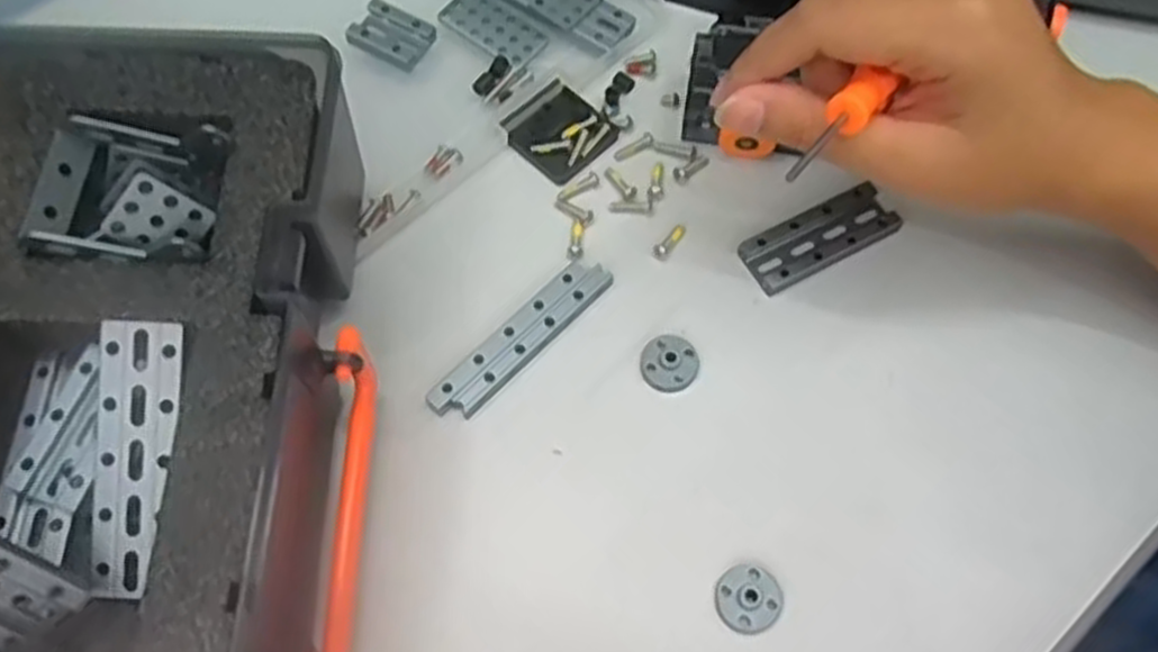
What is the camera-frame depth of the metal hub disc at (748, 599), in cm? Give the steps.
Edge pixels: (748, 563), (748, 635)
Actual size parallel to the image plane ≈ 2.4 cm
Apparent size = 635 - 563 = 72 px
Focal length ≈ 880 px
Distance = focal length · actual size / apparent size = 880 · 2.4 / 72 = 29.3 cm
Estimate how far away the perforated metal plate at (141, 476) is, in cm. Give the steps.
Edge pixels: (142, 320), (130, 600)
Actual size parallel to the image plane ≈ 8.1 cm
Apparent size = √((142 - 130)² + (600 - 320)²) = 280 px
Distance = focal length · actual size / apparent size = 880 · 8.1 / 280 = 25.5 cm
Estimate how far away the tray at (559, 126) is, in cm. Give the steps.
Edge pixels: (526, 102), (587, 166)
Actual size parallel to the image plane ≈ 3.8 cm
Apparent size = √((587 - 526)² + (166 - 102)²) = 88 px
Distance = focal length · actual size / apparent size = 880 · 3.8 / 88 = 38.0 cm
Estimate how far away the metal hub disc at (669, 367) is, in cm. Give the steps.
Edge pixels: (639, 363), (700, 363)
Actual size parallel to the image plane ≈ 2.3 cm
Apparent size = 700 - 639 = 61 px
Distance = focal length · actual size / apparent size = 880 · 2.3 / 61 = 33.2 cm
